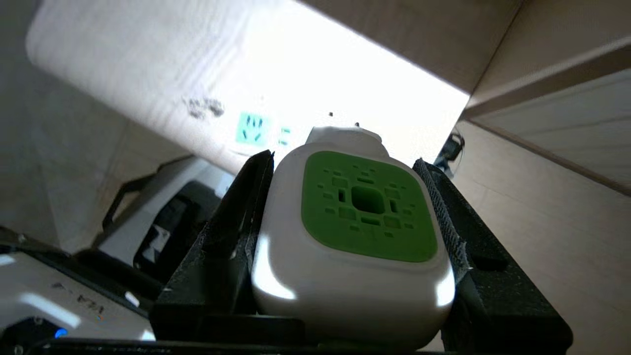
As the crow flies, the surface at 125,124 to the surface at 40,259 is 872 mm.
The distance between the lens and the surface at 40,259 is 372 mm.
In camera coordinates, the surface at 84,42 has a depth of 369 mm.
As the crow flies, the surface at 405,21 to the surface at 84,42 is 373 mm.
From the lens, the surface at 405,21 is about 356 mm away.
The surface at 169,233 and the surface at 555,234 sit about 1300 mm from each other.
The surface at 555,234 appears at a camera distance of 1097 mm.
The depth of the surface at 169,233 is 969 mm.
